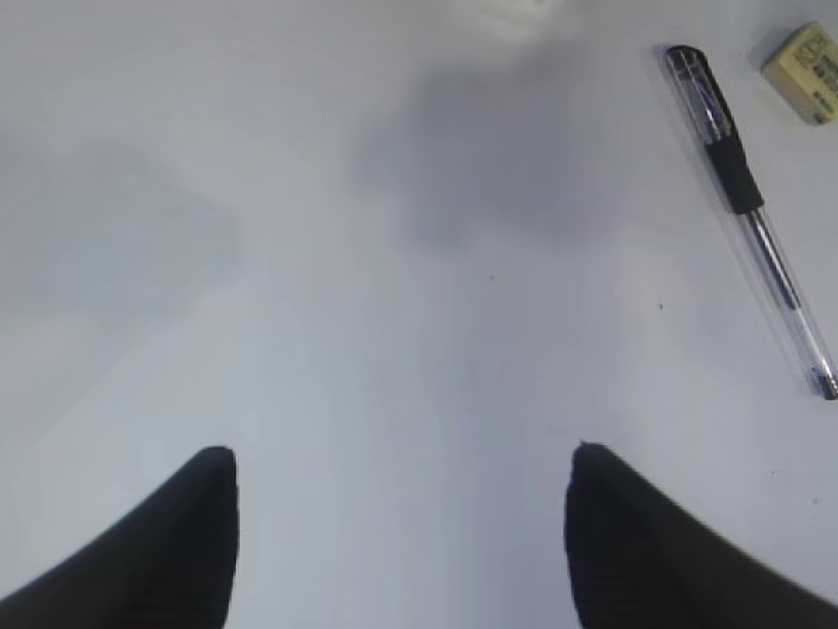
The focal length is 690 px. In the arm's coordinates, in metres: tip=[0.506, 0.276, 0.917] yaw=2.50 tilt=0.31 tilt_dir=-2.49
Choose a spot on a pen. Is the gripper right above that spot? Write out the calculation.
Pen: pixel (687, 62)
Going straight down, the gripper lands at: (363, 369)
Gap right in the image ≈ 0.119 m
Gap up in the image ≈ 0.115 m
Image right, in the arm's axes = (cos(yaw), sin(yaw)) = (cos(2.50), sin(2.50)) = (-0.801, 0.598)
Image up, in the arm's axes = (-sin(yaw), cos(yaw)) = (-0.598, -0.801)
Move = gap right × image right + gap up × image up = 0.119 × (-0.801, 0.598) + 0.115 × (-0.598, -0.801) = (-0.164, -0.021) m
New position = tip + move = (0.506, 0.276) + (-0.164, -0.021) = (0.342, 0.255) m
Distance to move = √((-0.164)² + (-0.021)²) = 0.165 m
Lined up (within 0.02 m)? 0.165 ≥ 0.02, so no
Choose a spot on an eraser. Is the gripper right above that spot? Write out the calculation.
Eraser: pixel (802, 69)
Going straight down, the gripper lands at: (363, 369)
Gap right in the image ≈ 0.162 m
Gap up in the image ≈ 0.112 m
Image right, in the arm's axes = (cos(yaw), sin(yaw)) = (cos(2.50), sin(2.50)) = (-0.801, 0.598)
Image up, in the arm's axes = (-sin(yaw), cos(yaw)) = (-0.598, -0.801)
Move = gap right × image right + gap up × image up = 0.162 × (-0.801, 0.598) + 0.112 × (-0.598, -0.801) = (-0.197, 0.007) m
New position = tip + move = (0.506, 0.276) + (-0.197, 0.007) = (0.309, 0.283) m
Distance to move = √((-0.197)² + 0.007²) = 0.197 m
Lined up (within 0.02 m)? 0.197 ≥ 0.02, so no
